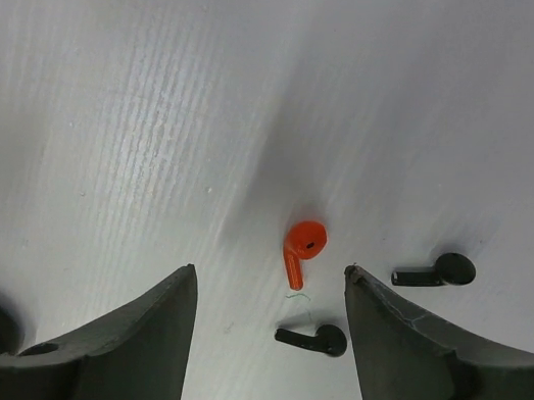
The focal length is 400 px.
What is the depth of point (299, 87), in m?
0.144
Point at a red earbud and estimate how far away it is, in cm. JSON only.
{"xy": [306, 240], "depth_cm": 16.1}
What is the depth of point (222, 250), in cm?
17.3
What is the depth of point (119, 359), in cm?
7.5
